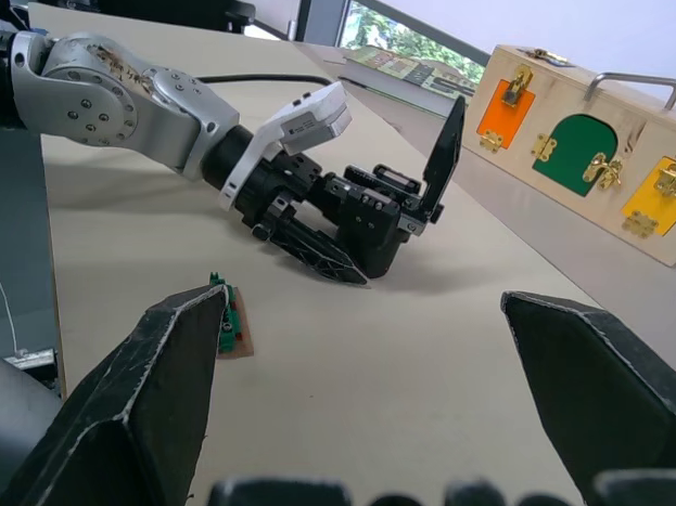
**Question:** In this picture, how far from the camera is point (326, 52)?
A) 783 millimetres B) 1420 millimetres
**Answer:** A

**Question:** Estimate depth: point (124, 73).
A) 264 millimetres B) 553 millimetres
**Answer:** A

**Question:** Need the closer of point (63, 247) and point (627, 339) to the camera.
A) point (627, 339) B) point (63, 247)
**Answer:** A

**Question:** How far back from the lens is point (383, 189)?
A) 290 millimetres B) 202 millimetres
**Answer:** A

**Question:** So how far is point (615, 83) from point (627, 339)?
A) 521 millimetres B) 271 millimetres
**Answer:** A

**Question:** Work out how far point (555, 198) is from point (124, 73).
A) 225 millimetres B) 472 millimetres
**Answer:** B

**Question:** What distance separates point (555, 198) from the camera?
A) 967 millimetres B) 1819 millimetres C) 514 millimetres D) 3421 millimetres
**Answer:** C

